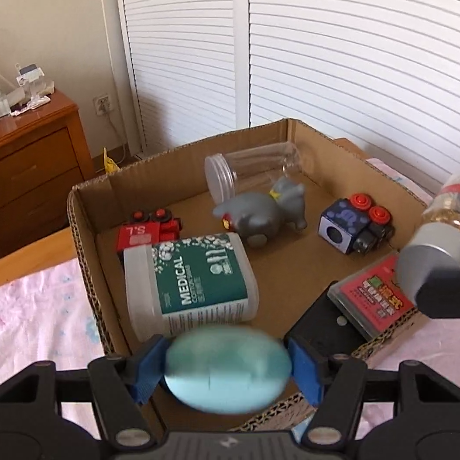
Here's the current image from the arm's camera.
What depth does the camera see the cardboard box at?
0.265 metres
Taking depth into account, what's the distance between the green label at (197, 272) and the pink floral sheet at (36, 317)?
0.170 metres
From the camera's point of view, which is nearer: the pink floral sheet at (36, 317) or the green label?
The green label
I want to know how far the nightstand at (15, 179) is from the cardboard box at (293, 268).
0.932 metres
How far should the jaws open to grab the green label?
0.054 metres
